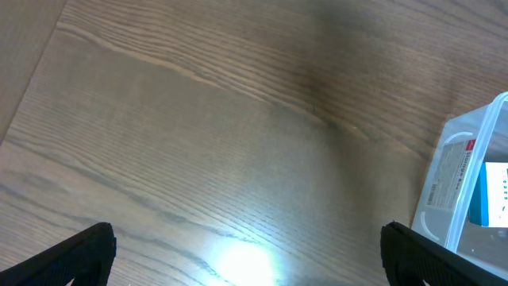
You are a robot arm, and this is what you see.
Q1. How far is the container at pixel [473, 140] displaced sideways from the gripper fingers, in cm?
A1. Right 24.2 centimetres.

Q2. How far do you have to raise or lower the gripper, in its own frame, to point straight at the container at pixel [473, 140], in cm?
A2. Down 4.9 centimetres.

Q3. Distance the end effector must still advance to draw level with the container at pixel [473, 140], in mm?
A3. Roughly 185 millimetres.

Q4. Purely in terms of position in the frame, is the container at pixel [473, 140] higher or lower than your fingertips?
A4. Higher.

